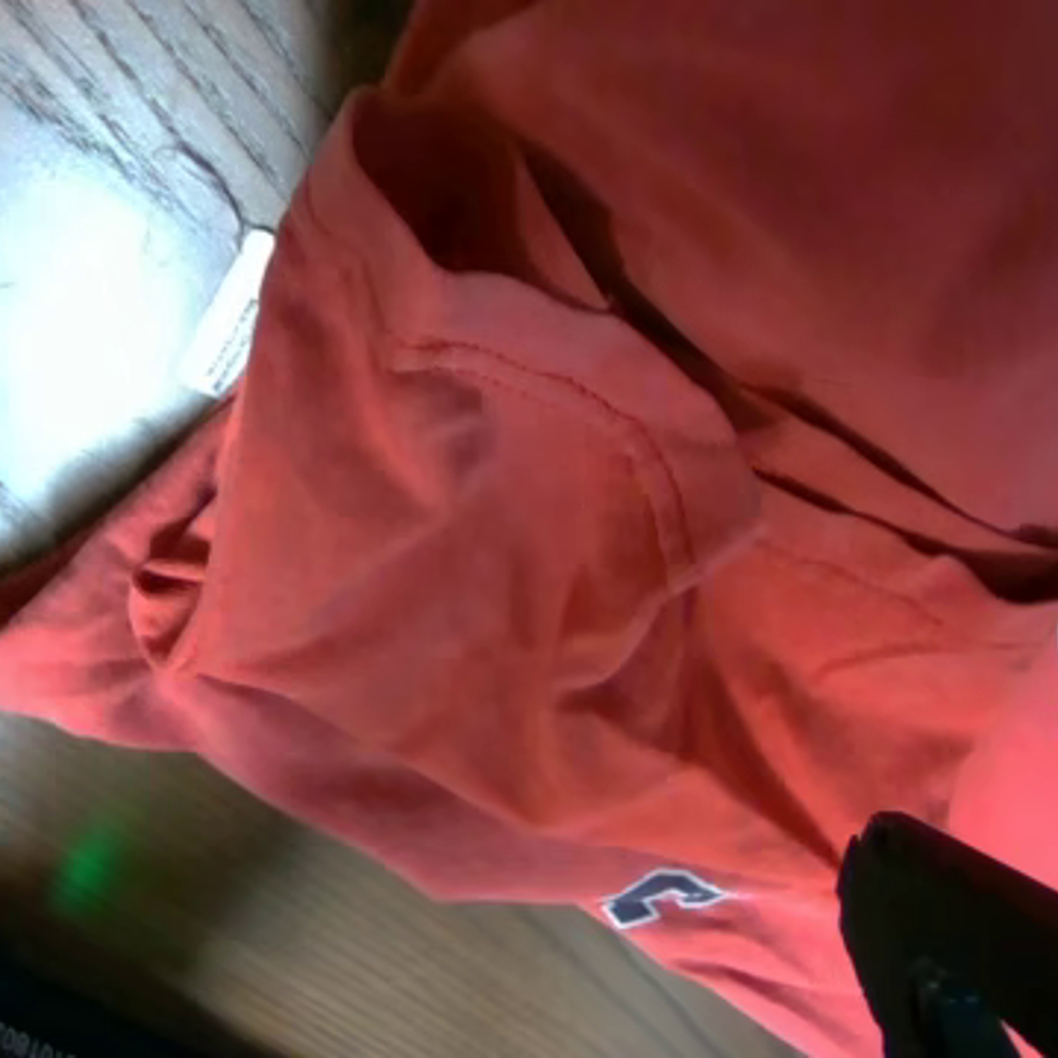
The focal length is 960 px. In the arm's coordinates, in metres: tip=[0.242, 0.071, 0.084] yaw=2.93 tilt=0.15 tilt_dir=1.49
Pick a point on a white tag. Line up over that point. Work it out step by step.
White tag: pixel (213, 365)
Spot straight below the gripper: (379, 476)
Gap right in the picture ≈ -0.030 m
Gap up in the picture ≈ 0.009 m
Picture right, in the arm's axes = (cos(yaw), sin(yaw)) = (cos(2.93), sin(2.93)) = (-0.978, 0.210)
Picture up, in the arm's axes = (-sin(yaw), cos(yaw)) = (-0.210, -0.978)
Move = gap right × picture right + gap up × picture up = -0.030 × (-0.978, 0.210) + 0.009 × (-0.210, -0.978) = (0.027, -0.015) m
Goal = tip + move = (0.242, 0.071) + (0.027, -0.015) = (0.269, 0.056) m
Distance to move = √(0.027² + (-0.015)²) = 0.031 m
Lined up already (within 0.02 m)? 0.031 ≥ 0.02, so no
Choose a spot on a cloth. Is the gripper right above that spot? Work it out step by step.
Cloth: pixel (721, 518)
Spot straight below the gripper: (379, 476)
Gap right in the picture ≈ 0.058 m
Gap up in the picture ≈ -0.009 m
Picture right, in the arm's axes = (cos(yaw), sin(yaw)) = (cos(2.93), sin(2.93)) = (-0.978, 0.210)
Picture up, in the arm's axes = (-sin(yaw), cos(yaw)) = (-0.210, -0.978)
Move = gap right × picture right + gap up × picture up = 0.058 × (-0.978, 0.210) + (-0.009) × (-0.210, -0.978) = (-0.055, 0.021) m
Goal = tip + move = (0.242, 0.071) + (-0.055, 0.021) = (0.187, 0.092) m
Distance to move = √((-0.055)² + 0.021²) = 0.059 m
Lined up (within 0.02 m)? 0.059 ≥ 0.02, so no
